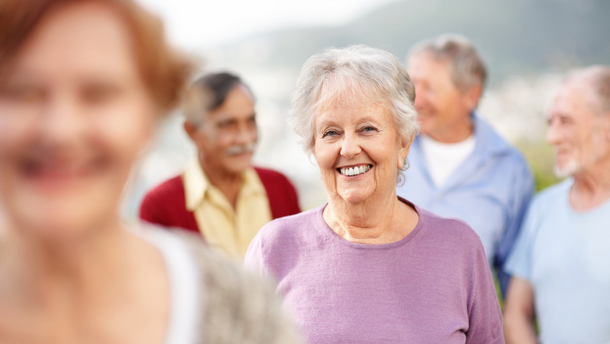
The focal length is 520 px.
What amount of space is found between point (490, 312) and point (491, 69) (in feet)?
15.8

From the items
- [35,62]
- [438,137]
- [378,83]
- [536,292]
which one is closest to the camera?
[35,62]

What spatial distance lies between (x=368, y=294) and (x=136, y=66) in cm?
122

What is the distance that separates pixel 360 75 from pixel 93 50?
4.14ft

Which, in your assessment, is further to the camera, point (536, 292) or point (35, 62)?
point (536, 292)

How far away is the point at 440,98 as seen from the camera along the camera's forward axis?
10.3 feet

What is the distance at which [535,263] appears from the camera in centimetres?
261

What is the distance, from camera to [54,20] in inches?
25.6

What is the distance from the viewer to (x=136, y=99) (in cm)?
73

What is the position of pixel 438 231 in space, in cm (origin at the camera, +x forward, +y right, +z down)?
(185, 47, 21)

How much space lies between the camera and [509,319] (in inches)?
104

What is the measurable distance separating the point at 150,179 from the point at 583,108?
161 inches

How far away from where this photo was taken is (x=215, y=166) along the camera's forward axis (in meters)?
2.88

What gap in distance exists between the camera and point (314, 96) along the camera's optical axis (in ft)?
6.21

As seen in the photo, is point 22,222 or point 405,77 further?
point 405,77

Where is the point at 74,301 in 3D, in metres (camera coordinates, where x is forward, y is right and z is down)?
(0.78, -0.34, 0.19)

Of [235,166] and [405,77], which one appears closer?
[405,77]

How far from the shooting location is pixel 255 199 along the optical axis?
290cm

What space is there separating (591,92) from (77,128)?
265 cm

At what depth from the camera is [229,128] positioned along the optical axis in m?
2.86

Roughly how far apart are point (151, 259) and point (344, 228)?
1.10 metres

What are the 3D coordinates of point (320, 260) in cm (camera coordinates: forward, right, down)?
(181, 5, 30)

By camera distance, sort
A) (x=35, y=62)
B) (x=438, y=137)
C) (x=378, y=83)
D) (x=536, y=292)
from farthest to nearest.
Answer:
1. (x=438, y=137)
2. (x=536, y=292)
3. (x=378, y=83)
4. (x=35, y=62)
